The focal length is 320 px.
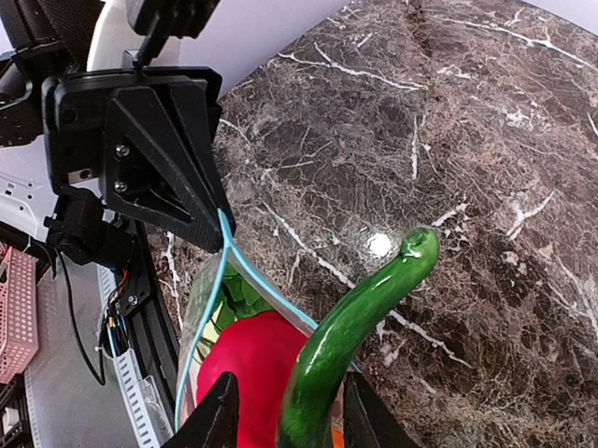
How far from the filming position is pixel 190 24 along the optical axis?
111 millimetres

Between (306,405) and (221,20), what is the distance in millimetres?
569

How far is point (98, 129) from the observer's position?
0.128 metres

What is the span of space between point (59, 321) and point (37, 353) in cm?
12.1

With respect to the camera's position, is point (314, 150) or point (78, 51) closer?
point (78, 51)

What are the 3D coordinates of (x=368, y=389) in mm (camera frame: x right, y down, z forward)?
(22, 46, 79)

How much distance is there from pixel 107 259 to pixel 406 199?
1.292ft

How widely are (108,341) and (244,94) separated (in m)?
0.445

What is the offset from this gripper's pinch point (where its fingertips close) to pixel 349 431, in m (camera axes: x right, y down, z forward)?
(0.018, 0.011, -0.012)

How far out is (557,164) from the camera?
0.772 feet

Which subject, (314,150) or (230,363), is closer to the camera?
(230,363)

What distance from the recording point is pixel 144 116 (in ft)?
0.387

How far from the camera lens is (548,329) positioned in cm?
19.2

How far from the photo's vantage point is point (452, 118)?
310mm

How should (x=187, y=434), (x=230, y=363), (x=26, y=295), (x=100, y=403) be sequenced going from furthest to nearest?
1. (x=26, y=295)
2. (x=100, y=403)
3. (x=230, y=363)
4. (x=187, y=434)

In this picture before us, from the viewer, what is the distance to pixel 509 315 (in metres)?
0.213

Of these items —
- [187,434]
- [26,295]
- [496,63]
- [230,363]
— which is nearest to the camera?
[187,434]

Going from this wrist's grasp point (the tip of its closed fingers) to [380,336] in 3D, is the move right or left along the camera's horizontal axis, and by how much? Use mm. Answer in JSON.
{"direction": "right", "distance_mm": 77}

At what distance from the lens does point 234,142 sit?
0.452m

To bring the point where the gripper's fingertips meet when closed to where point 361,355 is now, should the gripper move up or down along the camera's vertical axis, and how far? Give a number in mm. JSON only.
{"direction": "down", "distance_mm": 61}

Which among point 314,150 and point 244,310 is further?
point 314,150

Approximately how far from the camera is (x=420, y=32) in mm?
389

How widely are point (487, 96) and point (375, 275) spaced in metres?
0.334

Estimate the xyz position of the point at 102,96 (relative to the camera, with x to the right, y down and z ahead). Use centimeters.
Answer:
(-8.1, -5.5, 11.4)

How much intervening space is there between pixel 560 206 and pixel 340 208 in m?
0.223

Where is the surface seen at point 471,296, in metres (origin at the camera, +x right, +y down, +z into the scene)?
(0.152, 0.060, 0.235)

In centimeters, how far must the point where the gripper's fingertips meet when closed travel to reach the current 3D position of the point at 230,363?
4.6
